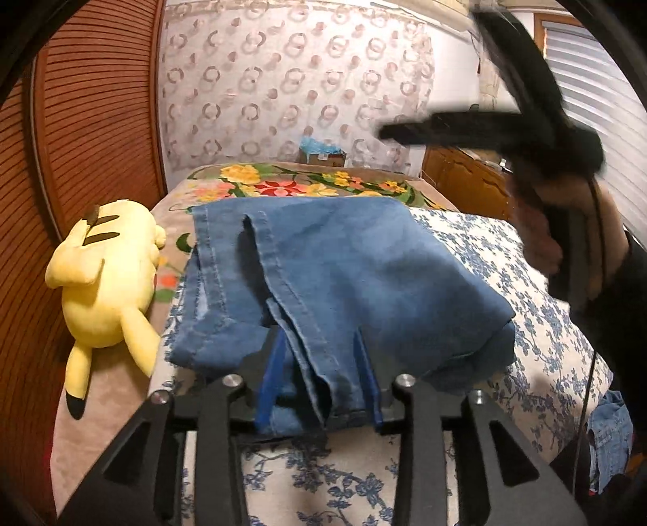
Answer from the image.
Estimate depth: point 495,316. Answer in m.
0.183 m

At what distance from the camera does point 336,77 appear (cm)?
154.9 cm

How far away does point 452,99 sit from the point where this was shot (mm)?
1727 mm

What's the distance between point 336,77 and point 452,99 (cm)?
115.4 cm

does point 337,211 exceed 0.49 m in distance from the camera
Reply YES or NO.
NO

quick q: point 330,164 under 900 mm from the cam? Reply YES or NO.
NO

